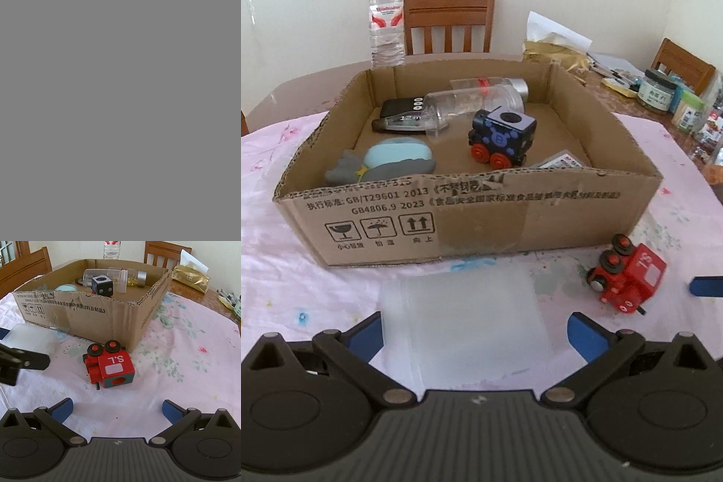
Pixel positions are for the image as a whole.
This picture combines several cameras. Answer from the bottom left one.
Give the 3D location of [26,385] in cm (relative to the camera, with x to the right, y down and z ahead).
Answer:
(-12.7, 3.0, 15.3)

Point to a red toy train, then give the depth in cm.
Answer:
(109,365), 14.5 cm

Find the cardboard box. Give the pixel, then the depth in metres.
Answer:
(89,317), 0.158 metres

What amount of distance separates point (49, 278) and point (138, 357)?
0.273 metres

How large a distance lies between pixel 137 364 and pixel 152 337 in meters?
0.058

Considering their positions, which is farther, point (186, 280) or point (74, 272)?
point (186, 280)

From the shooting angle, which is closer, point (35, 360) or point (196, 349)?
point (35, 360)

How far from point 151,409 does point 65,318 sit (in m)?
0.164

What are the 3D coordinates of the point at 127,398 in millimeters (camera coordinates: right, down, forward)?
(7, 41, 151)

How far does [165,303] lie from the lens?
11.05 inches

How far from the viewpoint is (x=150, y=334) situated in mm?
213

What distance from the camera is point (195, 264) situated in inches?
12.13

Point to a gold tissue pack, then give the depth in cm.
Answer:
(191, 278), 35.8 cm

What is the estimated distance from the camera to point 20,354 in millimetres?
93

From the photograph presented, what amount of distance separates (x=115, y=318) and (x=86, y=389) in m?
0.087

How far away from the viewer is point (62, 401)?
111 millimetres

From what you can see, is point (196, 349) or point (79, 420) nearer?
point (79, 420)

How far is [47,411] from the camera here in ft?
0.285

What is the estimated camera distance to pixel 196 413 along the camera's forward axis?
79 mm

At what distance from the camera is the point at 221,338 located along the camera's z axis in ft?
0.740
